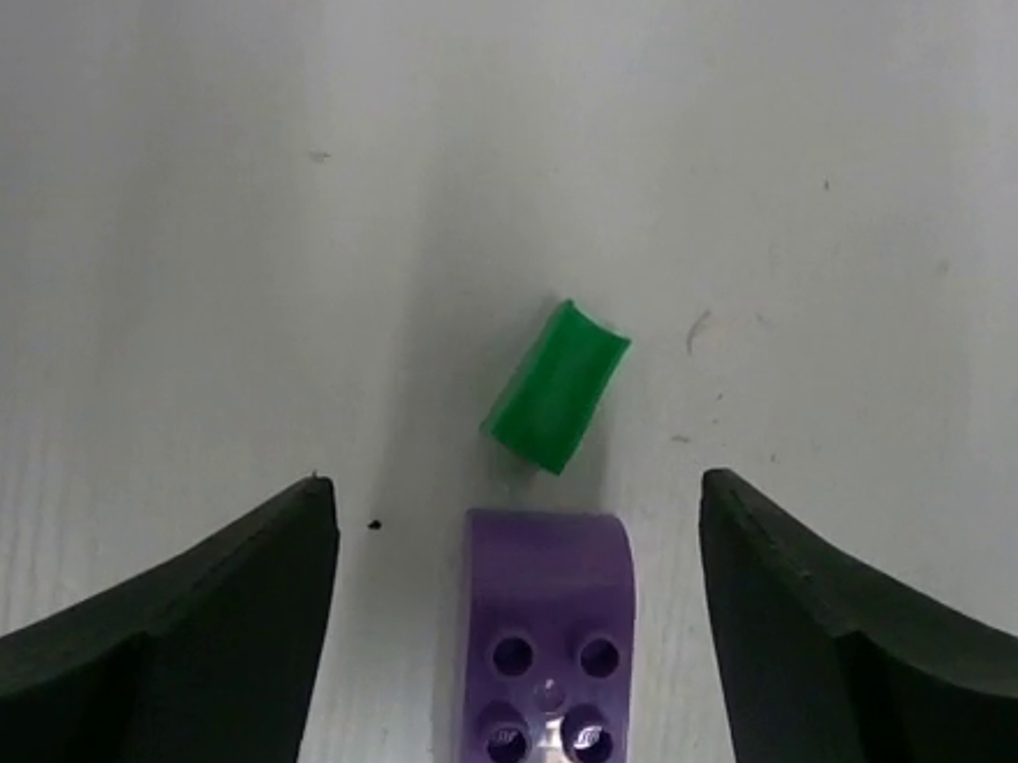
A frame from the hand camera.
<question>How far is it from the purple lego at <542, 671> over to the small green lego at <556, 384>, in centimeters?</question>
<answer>5.3 centimeters.</answer>
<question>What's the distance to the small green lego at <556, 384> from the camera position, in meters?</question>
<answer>0.176 meters.</answer>
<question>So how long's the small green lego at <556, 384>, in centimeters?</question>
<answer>3.1 centimeters.</answer>
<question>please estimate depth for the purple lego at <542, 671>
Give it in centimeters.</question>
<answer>16.6 centimeters.</answer>
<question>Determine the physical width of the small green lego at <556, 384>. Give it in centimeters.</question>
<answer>1.7 centimeters.</answer>
